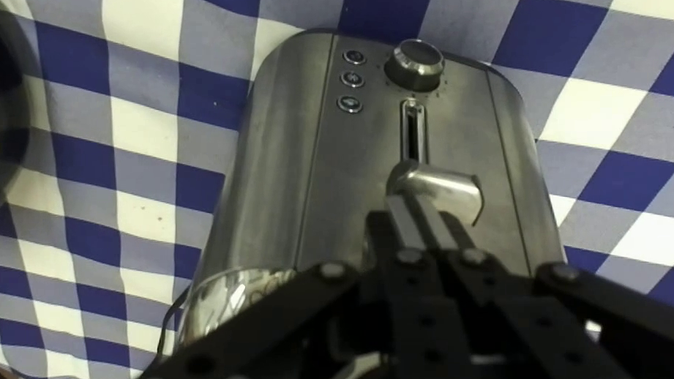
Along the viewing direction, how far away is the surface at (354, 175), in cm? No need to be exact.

21 centimeters

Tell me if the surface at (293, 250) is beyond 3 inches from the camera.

yes

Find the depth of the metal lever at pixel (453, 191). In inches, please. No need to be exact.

7 inches

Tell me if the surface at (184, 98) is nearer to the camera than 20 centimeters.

no

